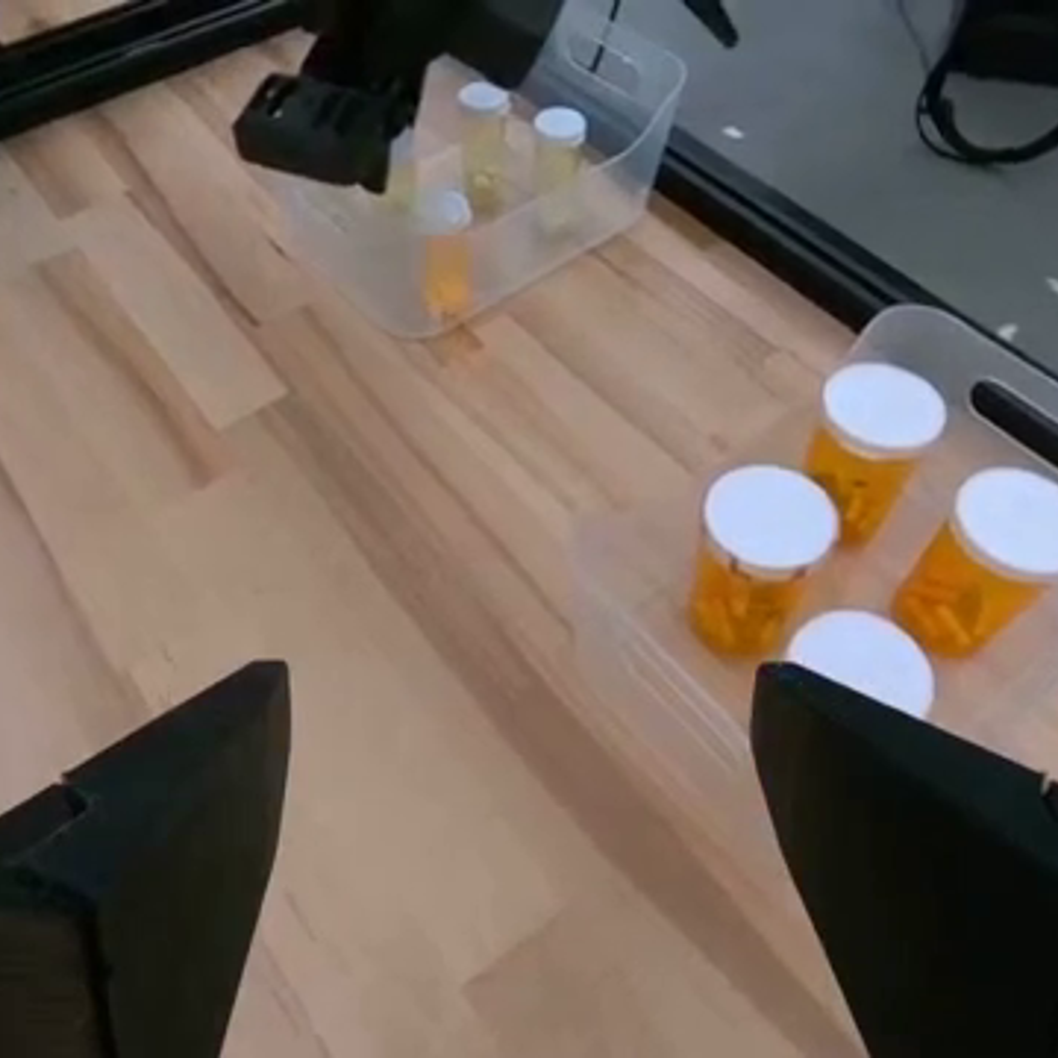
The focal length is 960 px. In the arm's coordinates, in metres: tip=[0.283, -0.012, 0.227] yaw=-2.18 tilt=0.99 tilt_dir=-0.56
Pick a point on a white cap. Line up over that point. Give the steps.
White cap: pixel (850, 648)
Where the gripper would land: (530, 1045)
Offset right in the picture ≈ 0.107 m
Offset up in the picture ≈ 0.103 m
Picture right, in the arm's axes = (cos(yaw), sin(yaw)) = (cos(-2.18), sin(-2.18)) = (-0.572, -0.820)
Picture up, in the arm's axes = (-sin(yaw), cos(yaw)) = (0.820, -0.572)
Move = offset right × picture right + offset up × picture up = 0.107 × (-0.572, -0.820) + 0.103 × (0.820, -0.572) = (0.023, -0.147) m
Goal = tip + move = (0.283, -0.012) + (0.023, -0.147) = (0.306, -0.159) m
Distance to move = √(0.023² + (-0.147)²) = 0.149 m
Already lined up (within 0.02 m)? 0.149 ≥ 0.02, so no
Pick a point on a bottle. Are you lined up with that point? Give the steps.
Bottle: pixel (556, 121)
Where the gripper would land: (530, 1045)
Offset right in the picture ≈ 0.035 m
Offset up in the picture ≈ 0.413 m
Picture right, in the arm's axes = (cos(yaw), sin(yaw)) = (cos(-2.18), sin(-2.18)) = (-0.572, -0.820)
Picture up, in the arm's axes = (-sin(yaw), cos(yaw)) = (0.820, -0.572)
Move = offset right × picture right + offset up × picture up = 0.035 × (-0.572, -0.820) + 0.413 × (0.820, -0.572) = (0.319, -0.265) m
Goal = tip + move = (0.283, -0.012) + (0.319, -0.265) = (0.602, -0.277) m
Distance to move = √(0.319² + (-0.265)²) = 0.415 m
Lined up (within 0.02 m)? 0.415 ≥ 0.02, so no
